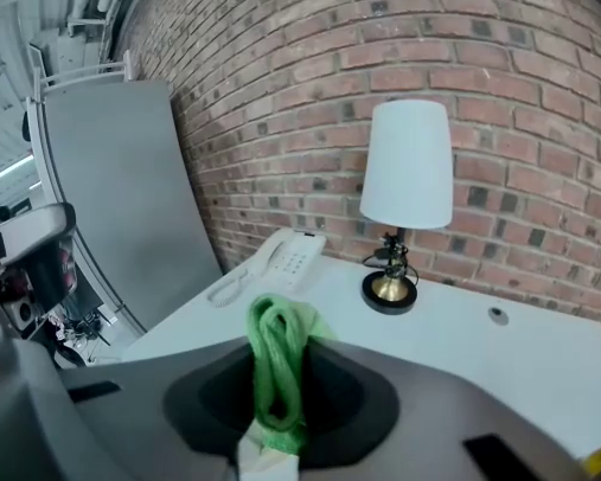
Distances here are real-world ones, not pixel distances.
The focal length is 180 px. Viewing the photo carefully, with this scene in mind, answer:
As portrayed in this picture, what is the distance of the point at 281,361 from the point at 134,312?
868 mm

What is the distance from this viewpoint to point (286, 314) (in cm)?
8.9

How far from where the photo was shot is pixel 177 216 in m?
0.691

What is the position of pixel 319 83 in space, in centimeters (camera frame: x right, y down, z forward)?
(5.0, -37.3, 34.7)

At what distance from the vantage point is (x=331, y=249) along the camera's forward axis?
0.563m

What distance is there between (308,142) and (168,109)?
0.653 m

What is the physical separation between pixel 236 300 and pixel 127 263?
1.705ft

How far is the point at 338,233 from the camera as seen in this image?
52.4cm

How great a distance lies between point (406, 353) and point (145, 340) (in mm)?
587

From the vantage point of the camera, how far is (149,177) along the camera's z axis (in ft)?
1.817

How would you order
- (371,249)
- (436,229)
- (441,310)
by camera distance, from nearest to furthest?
1. (441,310)
2. (436,229)
3. (371,249)

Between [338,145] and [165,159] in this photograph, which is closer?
[338,145]

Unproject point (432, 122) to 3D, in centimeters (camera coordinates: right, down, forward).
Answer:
(18.1, -16.1, 19.0)

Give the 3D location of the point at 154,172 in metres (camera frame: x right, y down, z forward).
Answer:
(-0.582, -0.281, 0.567)

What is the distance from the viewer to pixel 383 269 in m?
0.481

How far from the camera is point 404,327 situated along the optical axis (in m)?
0.321

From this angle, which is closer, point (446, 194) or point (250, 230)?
point (446, 194)

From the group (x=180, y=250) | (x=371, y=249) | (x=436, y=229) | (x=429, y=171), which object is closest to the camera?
(x=429, y=171)

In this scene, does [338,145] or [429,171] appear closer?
[429,171]

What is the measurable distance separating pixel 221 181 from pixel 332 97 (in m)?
0.548

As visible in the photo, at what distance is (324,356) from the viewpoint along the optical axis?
7.7 centimetres

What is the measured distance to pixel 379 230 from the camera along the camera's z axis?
45.1 cm

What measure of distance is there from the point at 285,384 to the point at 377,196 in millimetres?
272
